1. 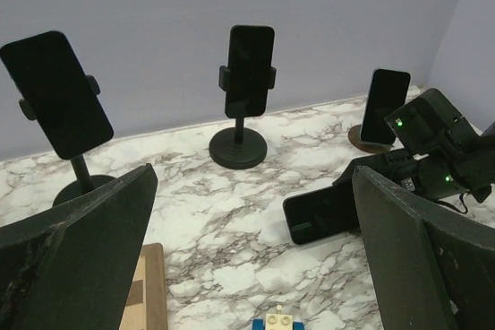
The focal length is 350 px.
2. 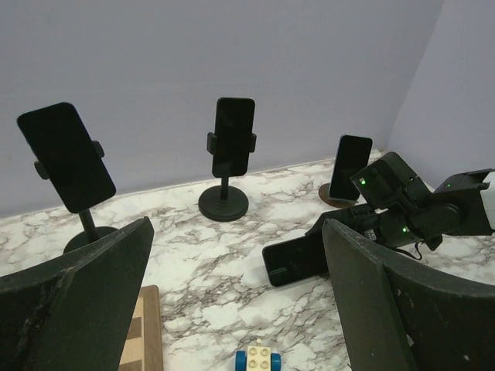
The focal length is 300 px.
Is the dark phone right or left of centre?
left

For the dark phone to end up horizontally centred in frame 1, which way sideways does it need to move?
right

